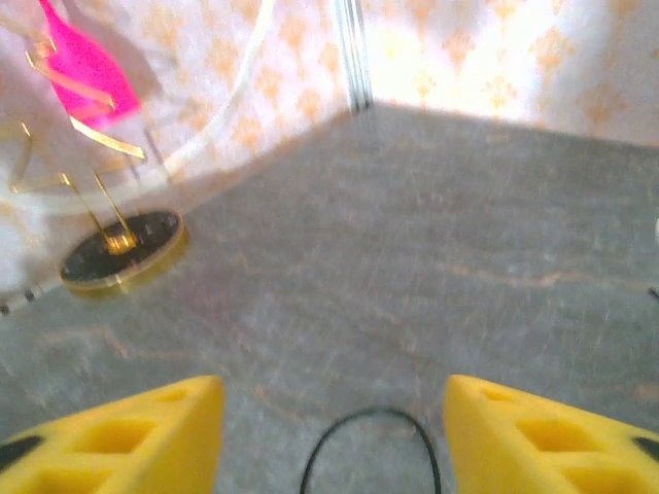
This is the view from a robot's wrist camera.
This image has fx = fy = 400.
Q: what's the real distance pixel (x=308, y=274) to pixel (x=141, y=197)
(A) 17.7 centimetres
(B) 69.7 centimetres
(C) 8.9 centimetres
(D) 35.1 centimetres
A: (D)
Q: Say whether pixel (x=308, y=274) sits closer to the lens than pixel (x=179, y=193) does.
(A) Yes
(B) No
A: (A)
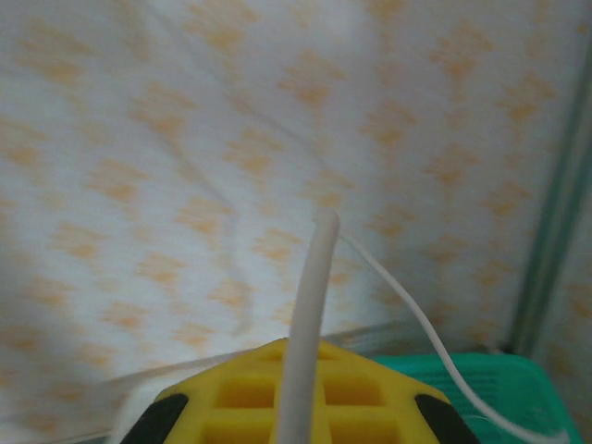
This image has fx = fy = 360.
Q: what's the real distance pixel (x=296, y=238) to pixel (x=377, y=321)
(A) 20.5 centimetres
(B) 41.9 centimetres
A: (A)
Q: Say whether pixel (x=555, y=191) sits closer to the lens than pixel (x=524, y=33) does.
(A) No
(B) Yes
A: (A)
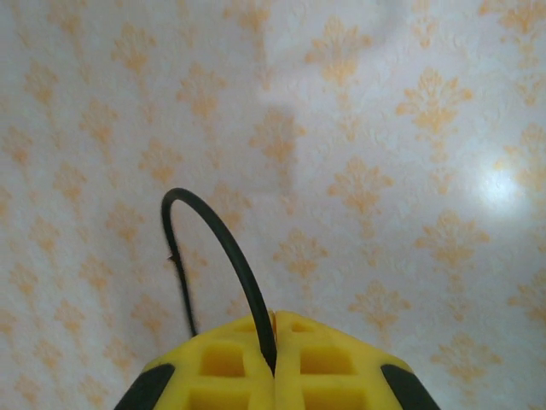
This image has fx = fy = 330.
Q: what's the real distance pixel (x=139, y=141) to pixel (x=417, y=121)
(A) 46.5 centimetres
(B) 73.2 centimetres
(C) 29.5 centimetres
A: (C)
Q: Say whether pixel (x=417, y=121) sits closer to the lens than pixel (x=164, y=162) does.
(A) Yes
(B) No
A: (A)
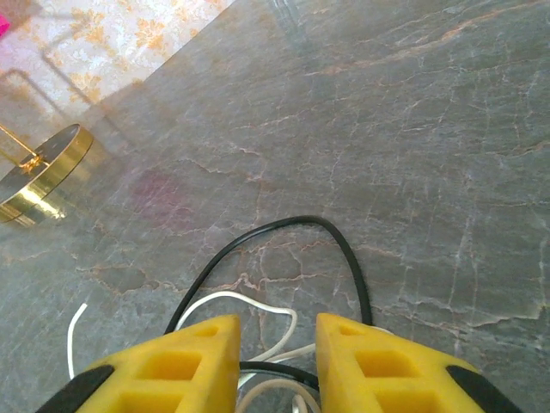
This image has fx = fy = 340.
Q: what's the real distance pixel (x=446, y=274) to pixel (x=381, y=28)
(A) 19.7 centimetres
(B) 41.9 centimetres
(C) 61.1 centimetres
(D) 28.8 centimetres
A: (A)
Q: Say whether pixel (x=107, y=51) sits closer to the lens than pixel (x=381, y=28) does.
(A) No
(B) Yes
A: (A)
